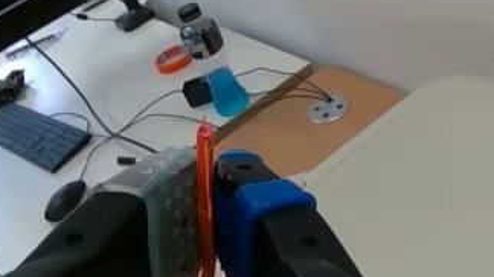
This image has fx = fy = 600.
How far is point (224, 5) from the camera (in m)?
1.415
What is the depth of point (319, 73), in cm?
117.6
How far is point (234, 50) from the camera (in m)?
1.351
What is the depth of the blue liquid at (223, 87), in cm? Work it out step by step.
Physical span ≈ 9.3 cm
Endpoints: (215, 70), (237, 113)
Apparent span = sqrt((237 - 215)^2 + (113 - 70)^2) = 48 px
Depth = focal length * physical span / apparent span = 600 * 9.3 / 48 = 116.2 cm
